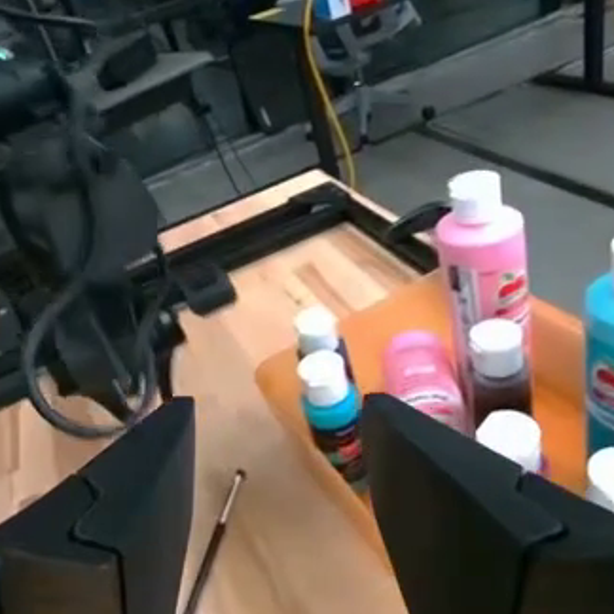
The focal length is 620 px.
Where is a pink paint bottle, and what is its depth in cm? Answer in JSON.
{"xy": [480, 228], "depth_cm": 35.7}
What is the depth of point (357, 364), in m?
0.46
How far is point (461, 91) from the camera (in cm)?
325.4
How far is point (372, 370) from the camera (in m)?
0.46
